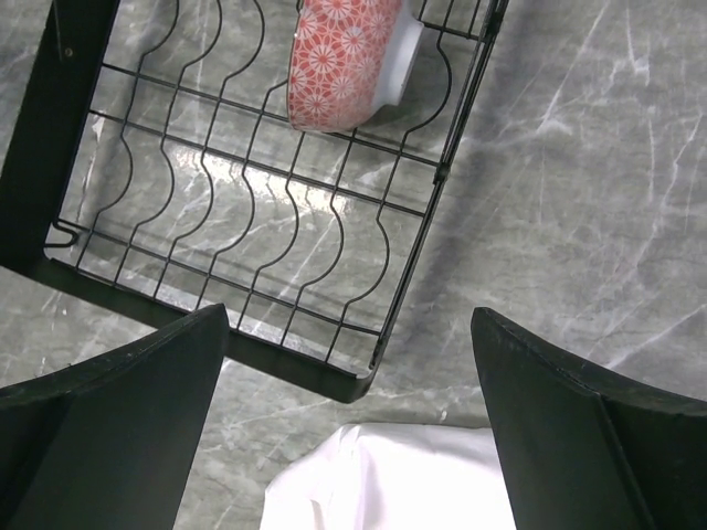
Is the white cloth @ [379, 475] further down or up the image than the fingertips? down
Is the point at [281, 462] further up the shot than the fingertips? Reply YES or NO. NO
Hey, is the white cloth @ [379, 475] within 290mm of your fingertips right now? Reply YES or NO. YES
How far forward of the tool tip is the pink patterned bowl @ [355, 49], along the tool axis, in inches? 5.6
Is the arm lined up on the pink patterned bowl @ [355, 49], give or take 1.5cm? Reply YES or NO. NO
